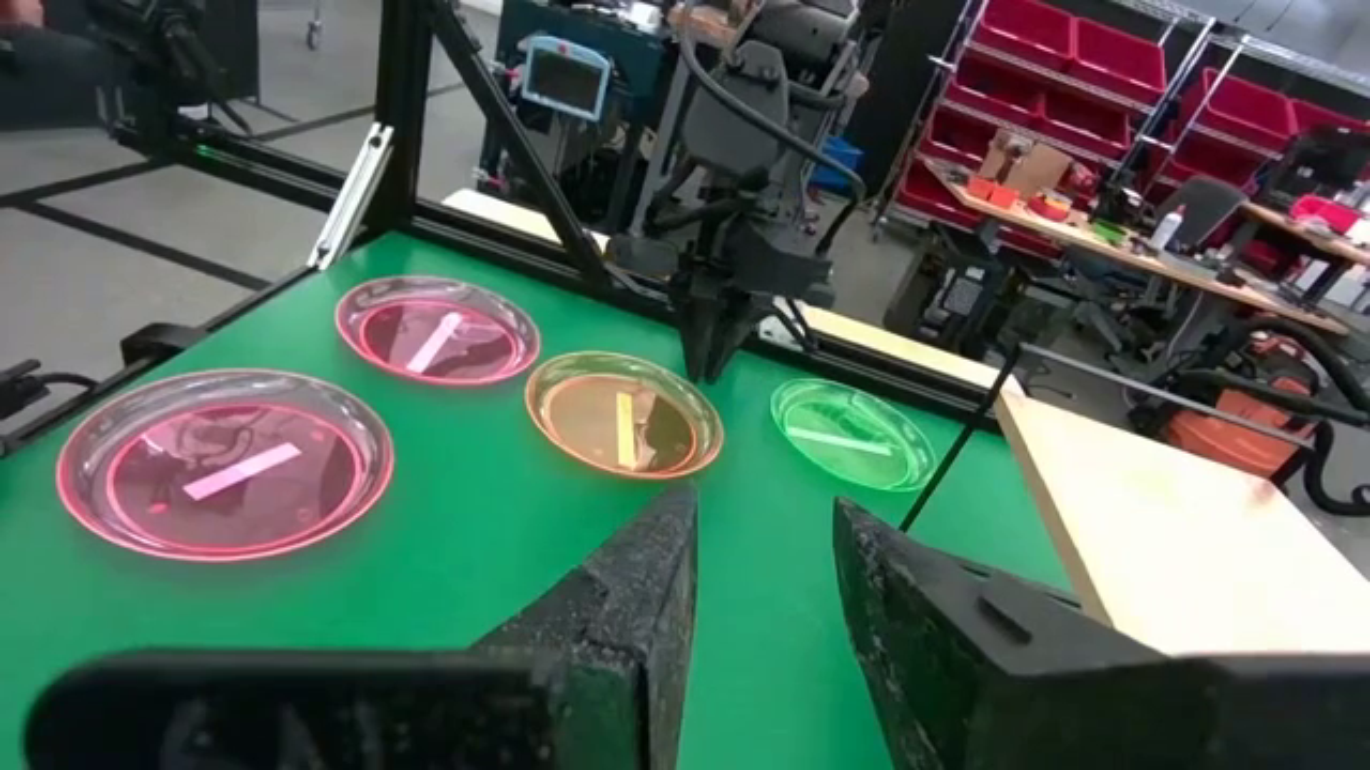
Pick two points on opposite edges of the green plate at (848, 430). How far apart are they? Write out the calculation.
Real size ≈ 15.3 cm
Opposite edges: (773, 395), (930, 474)
Size in the image = √((930 - 773)² + (474 - 395)²) = 176 px
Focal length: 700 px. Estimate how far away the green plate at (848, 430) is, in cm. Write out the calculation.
Depth = focal length × real size / size in the image = 700 × 15.3 / 176 = 60.9 cm
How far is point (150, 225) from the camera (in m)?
2.099
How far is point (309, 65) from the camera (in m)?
3.873
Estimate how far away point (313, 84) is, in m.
3.636
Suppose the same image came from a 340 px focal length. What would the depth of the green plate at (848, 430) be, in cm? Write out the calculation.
Depth = focal length × real size / size in the image = 340 × 15.3 / 176 = 29.6 cm
